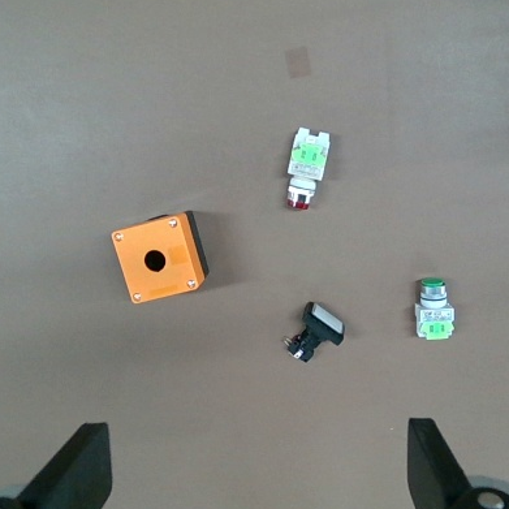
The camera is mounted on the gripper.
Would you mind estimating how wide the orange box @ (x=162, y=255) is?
Roughly 8 centimeters.
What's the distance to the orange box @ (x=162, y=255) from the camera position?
Close to 52 centimeters.
